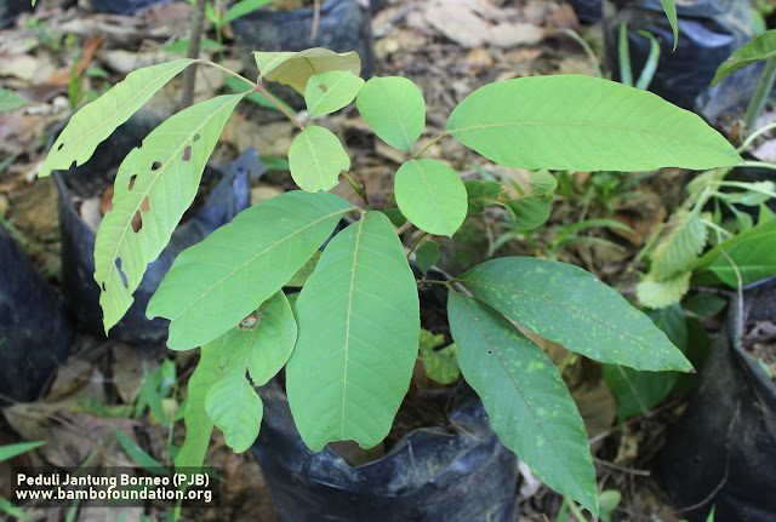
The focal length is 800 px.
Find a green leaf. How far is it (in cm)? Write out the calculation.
Location: (585, 126)
Opposite edges: (451, 114), (737, 153)
Span in pixels = √((737 − 451)² + (153 − 114)²) = 289 px
Physical span ≈ 15.8 cm
Depth = focal length × physical span ÷ span in pixels = 800 × 15.8 ÷ 289 = 43.7 cm
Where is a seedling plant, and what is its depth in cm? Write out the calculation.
Location: (370, 252)
Opposite edges: (98, 247), (739, 160)
Span in pixels = √((739 − 98)² + (247 − 160)²) = 647 px
Physical span ≈ 37.4 cm
Depth = focal length × physical span ÷ span in pixels = 800 × 37.4 ÷ 647 = 46.2 cm
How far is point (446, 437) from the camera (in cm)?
56.0
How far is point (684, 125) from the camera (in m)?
0.422
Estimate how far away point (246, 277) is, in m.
0.461
